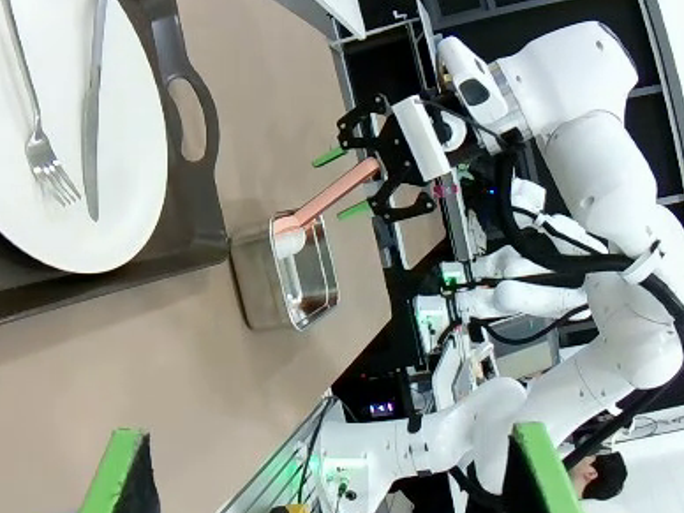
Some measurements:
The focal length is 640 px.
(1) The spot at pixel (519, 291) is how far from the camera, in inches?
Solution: approximately 84.5 in
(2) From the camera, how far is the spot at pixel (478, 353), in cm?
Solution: approximately 284.0 cm
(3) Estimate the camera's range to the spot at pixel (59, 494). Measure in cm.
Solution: approximately 36.0 cm
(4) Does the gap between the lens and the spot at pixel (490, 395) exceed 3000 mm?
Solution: no
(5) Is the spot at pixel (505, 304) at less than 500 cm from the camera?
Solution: yes
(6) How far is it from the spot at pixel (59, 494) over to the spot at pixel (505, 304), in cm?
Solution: approximately 193.4 cm
